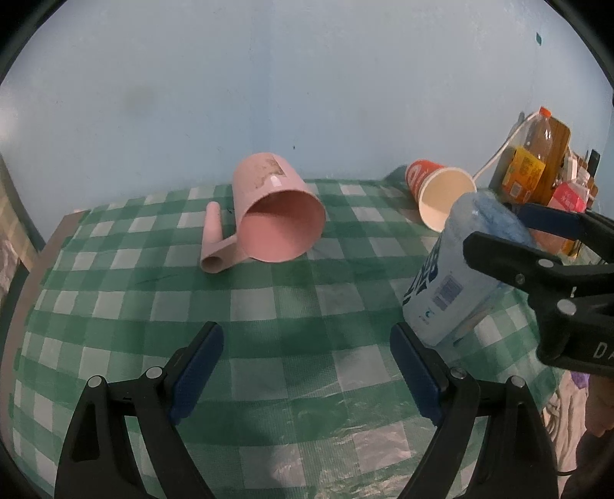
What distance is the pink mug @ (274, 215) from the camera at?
24.7 cm
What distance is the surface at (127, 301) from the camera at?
16.2 cm
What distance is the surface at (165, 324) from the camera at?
15.4 cm
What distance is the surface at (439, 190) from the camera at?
28.2 cm
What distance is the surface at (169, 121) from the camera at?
22.6 cm
